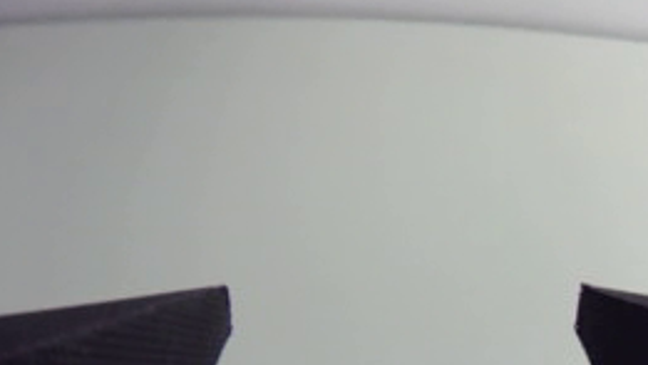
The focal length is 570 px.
- Which is closer to the camera if you compare the spot at (266, 319) and the spot at (187, 343)?
- the spot at (187, 343)
- Find out if the spot at (537, 284) is farther than 30 cm from the camera
Answer yes or no.
- yes
- Camera distance of the spot at (301, 145)?
- 53.3 cm
- i need the depth for the spot at (40, 187)
- 47.4 cm
- Along the viewing direction, how far away is the spot at (463, 90)?
- 61.5 cm
- Is the spot at (120, 276) less than 33 cm away from where the picture was taken? Answer yes or no.
- no
- Based on this photo, what's the distance between the spot at (187, 343) and the spot at (266, 319)?
- 30.9 cm
